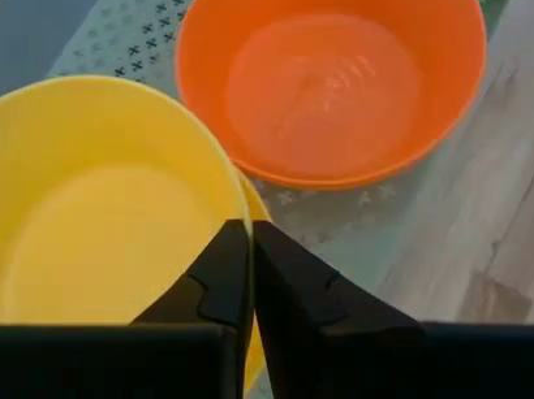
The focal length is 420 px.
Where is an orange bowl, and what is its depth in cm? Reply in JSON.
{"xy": [331, 43], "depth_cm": 20.9}
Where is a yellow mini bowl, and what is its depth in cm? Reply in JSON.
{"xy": [61, 205], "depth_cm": 15.2}
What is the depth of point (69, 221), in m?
0.15
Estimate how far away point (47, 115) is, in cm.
13.4
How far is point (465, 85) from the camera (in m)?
0.16
